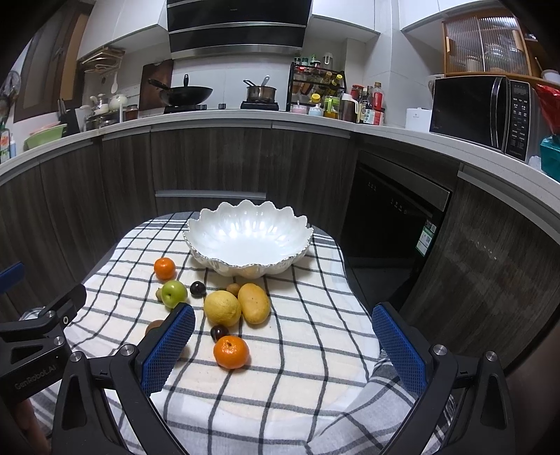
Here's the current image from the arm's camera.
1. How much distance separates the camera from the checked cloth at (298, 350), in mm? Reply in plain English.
Seen from the camera, the checked cloth at (298, 350) lies at a depth of 293 mm.
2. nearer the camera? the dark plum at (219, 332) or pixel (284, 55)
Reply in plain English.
Between the dark plum at (219, 332) and pixel (284, 55), the one closer to the camera is the dark plum at (219, 332).
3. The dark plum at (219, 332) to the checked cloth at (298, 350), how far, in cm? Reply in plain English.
As the crow flies, the dark plum at (219, 332) to the checked cloth at (298, 350) is 11.9 cm.
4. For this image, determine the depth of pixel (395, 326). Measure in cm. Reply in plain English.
Pixel (395, 326) sits 8.1 cm from the camera.
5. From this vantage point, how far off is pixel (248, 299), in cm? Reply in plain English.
Along the camera's viewing axis, pixel (248, 299) is 33.6 cm out.
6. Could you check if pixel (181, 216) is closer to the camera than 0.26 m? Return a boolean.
False
